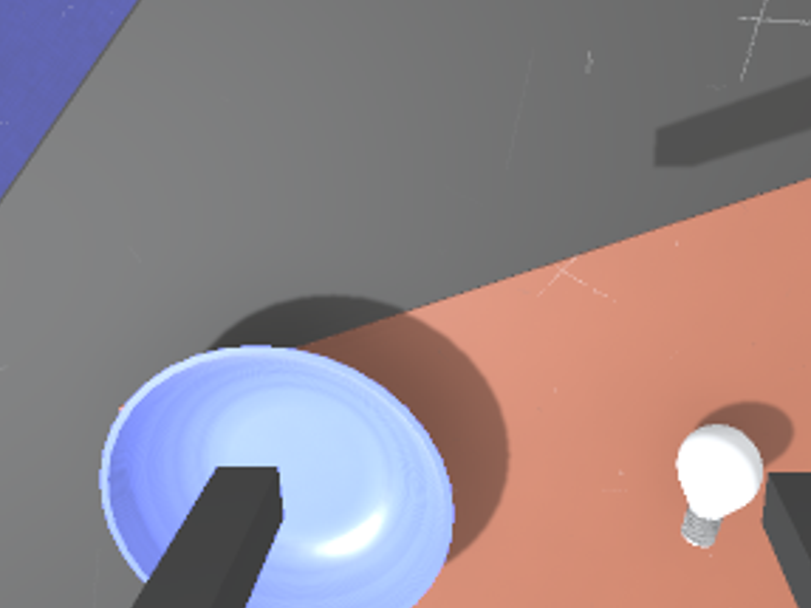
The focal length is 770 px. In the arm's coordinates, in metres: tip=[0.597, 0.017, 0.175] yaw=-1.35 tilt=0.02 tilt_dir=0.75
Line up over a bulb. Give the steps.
Bulb: at (716, 479)
Where the gripper would land: (525, 254)
Offset right in the image ≈ 0.070 m
Offset up in the image ≈ -0.076 m
Image right, in the arm's axes = (cos(yaw), sin(yaw)) = (cos(-1.35), sin(-1.35)) = (0.219, -0.976)
Image up, in the arm's axes = (-sin(yaw), cos(yaw)) = (0.976, 0.219)
Move = offset right · image right + offset up · image up = 0.070 · (0.219, -0.976) + (-0.076) · (0.976, 0.219) = (-0.059, -0.085) m
New position = tip + move = (0.597, 0.017) + (-0.059, -0.085) = (0.538, -0.068) m
Length of the move = √((-0.059)² + (-0.085)²) = 0.103 m
Lined up already (within 0.02 m)? 0.103 ≥ 0.02, so no
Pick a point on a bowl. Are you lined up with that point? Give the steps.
Bowl: at (332, 482)
Where the gripper would land: (525, 254)
Offset right in the image ≈ -0.081 m
Offset up in the image ≈ -0.100 m
Image right, in the arm's axes = (cos(yaw), sin(yaw)) = (cos(-1.35), sin(-1.35)) = (0.219, -0.976)
Image up, in the arm's axes = (-sin(yaw), cos(yaw)) = (0.976, 0.219)
Move = offset right · image right + offset up · image up = -0.081 · (0.219, -0.976) + (-0.100) · (0.976, 0.219) = (-0.115, 0.057) m
New position = tip + move = (0.597, 0.017) + (-0.115, 0.057) = (0.482, 0.074) m
Length of the move = √((-0.115)² + 0.057²) = 0.128 m
Lined up (within 0.02 m)? 0.128 ≥ 0.02, so no
